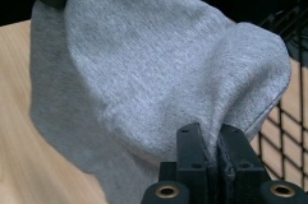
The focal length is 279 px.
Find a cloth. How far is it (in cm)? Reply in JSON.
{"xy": [150, 70], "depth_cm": 17.5}
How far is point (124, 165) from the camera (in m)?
0.17
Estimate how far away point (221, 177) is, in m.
0.09
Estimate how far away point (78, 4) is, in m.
0.18
